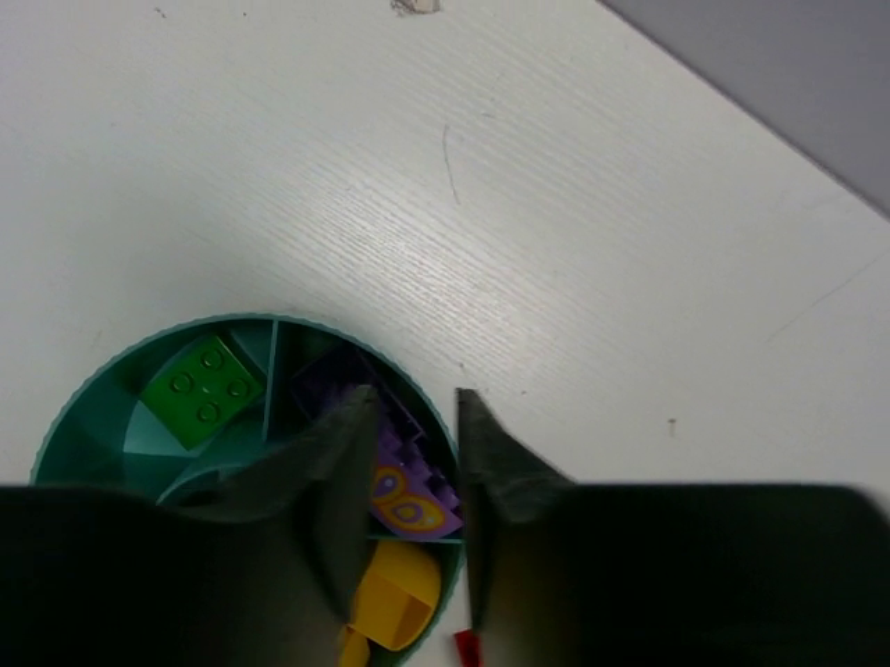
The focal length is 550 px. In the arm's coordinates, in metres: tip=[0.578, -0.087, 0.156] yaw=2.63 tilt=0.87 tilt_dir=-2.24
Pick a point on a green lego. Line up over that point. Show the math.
Green lego: at (196, 396)
Going straight down, the gripper lands at: (392, 378)
Offset right in the picture ≈ -0.079 m
Offset up in the picture ≈ -0.010 m
Picture right, in the arm's axes = (cos(yaw), sin(yaw)) = (cos(2.63), sin(2.63)) = (-0.872, 0.490)
Picture up, in the arm's axes = (-sin(yaw), cos(yaw)) = (-0.490, -0.872)
Move = offset right * picture right + offset up * picture up = -0.079 * (-0.872, 0.490) + (-0.010) * (-0.490, -0.872) = (0.074, -0.030) m
New position = tip + move = (0.578, -0.087) + (0.074, -0.030) = (0.652, -0.117) m
Distance to move = sqrt(0.074^2 + (-0.030)^2) = 0.080 m
Lined up before the move (within 0.02 m)? 0.080 >= 0.02, so no
